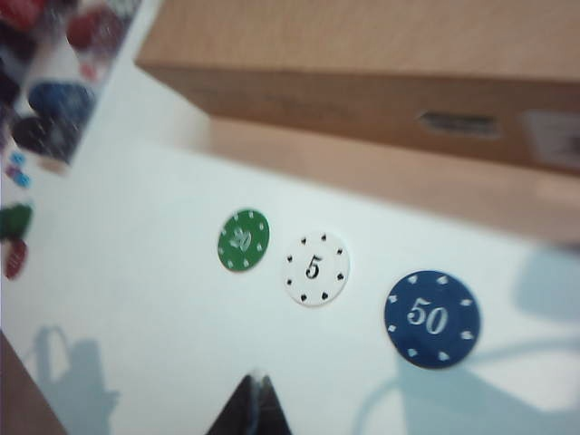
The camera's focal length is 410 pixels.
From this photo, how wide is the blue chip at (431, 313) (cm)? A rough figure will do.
4
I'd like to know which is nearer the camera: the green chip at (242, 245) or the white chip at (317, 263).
white chip
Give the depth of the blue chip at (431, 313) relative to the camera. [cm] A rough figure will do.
17
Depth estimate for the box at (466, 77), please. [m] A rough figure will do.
0.12
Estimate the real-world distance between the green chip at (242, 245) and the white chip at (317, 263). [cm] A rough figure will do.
5
